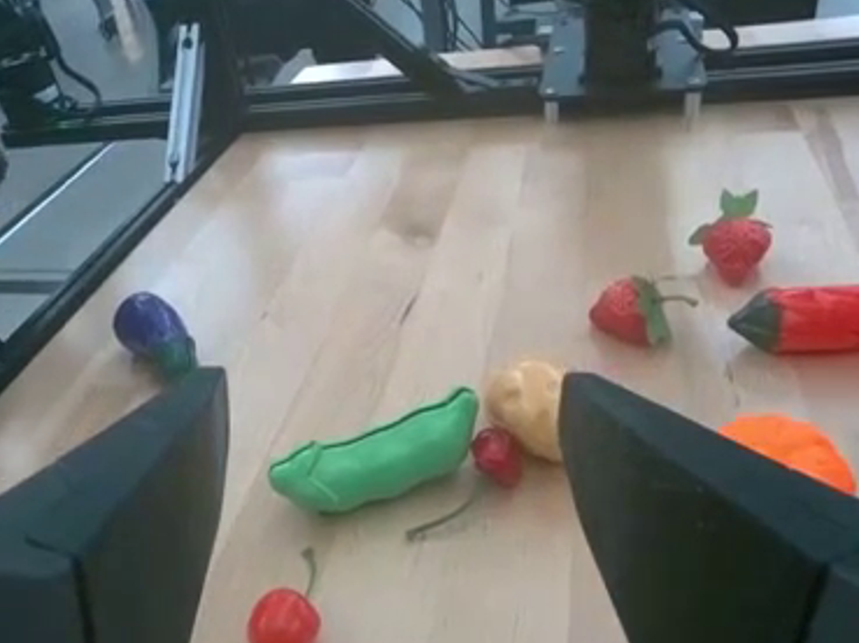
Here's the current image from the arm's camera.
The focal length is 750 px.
Operator: Would lifting the red fruit @ (736,238) straight up in the picture leave it on the left side of the image?
Robot: no
Operator: Is the orange @ (783,439) closer to the image's right edge than to its left edge?
Robot: yes
Operator: If a fog effect that thickens with distance were added to this image, which of the red fruit @ (736,238) or the orange @ (783,439) would look more washed out?
Robot: the red fruit
Operator: Reading the photo row by row from the bottom, which of the orange @ (783,439) or the red fruit @ (736,238) would you reach first?
Robot: the orange
Operator: Someone says the red fruit @ (736,238) is farther from the camera than the orange @ (783,439). Are they right?
Robot: yes
